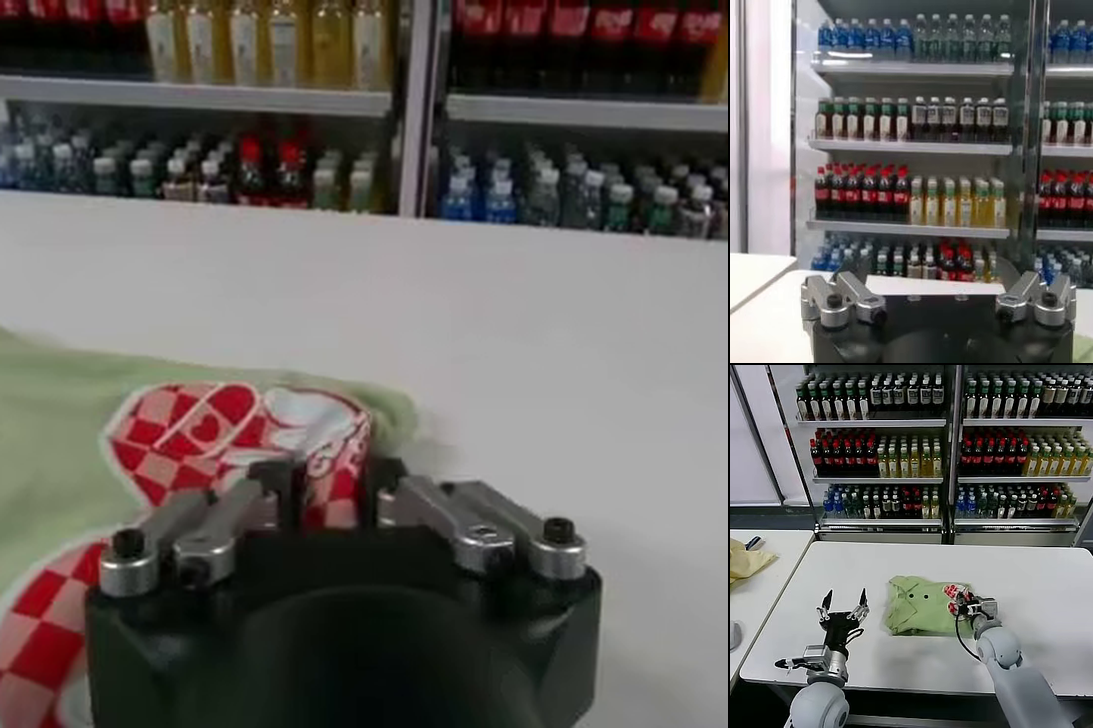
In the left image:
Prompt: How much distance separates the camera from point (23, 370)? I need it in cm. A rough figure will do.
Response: 26 centimeters.

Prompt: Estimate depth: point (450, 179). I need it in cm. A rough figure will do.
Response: 127 centimeters.

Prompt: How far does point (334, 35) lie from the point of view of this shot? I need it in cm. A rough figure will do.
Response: 111 centimeters.

